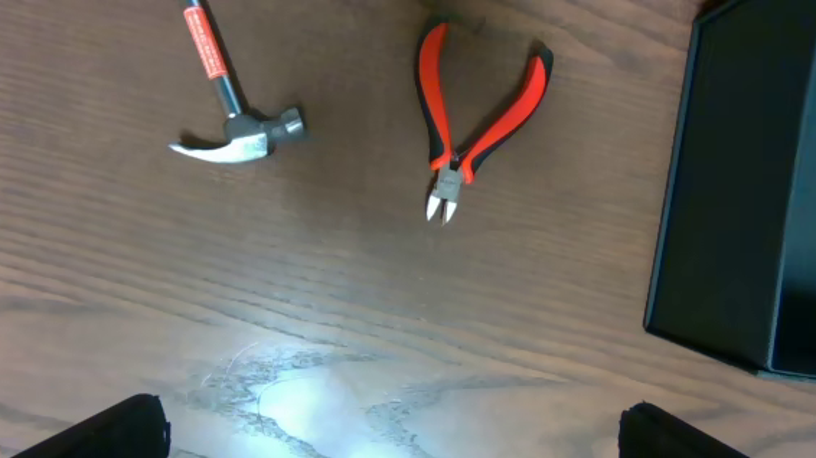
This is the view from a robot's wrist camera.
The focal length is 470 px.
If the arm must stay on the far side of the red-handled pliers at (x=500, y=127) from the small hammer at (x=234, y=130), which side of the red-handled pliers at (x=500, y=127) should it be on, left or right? right
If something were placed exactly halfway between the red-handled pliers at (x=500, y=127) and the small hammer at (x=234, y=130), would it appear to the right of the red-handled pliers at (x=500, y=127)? no
